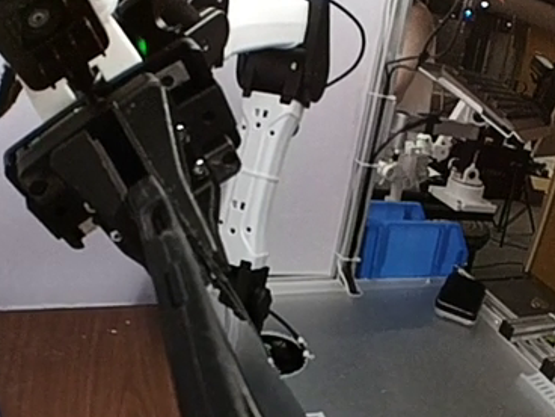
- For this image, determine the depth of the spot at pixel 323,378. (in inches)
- Around 24.5 inches
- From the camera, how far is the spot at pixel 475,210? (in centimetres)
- Around 133.5 centimetres
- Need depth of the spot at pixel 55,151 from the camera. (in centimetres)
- Around 19.2 centimetres
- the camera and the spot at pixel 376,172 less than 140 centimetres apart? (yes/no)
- Yes
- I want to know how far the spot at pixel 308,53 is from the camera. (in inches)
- Around 20.1 inches
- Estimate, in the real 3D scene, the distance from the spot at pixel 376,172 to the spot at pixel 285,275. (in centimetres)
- Around 23.4 centimetres
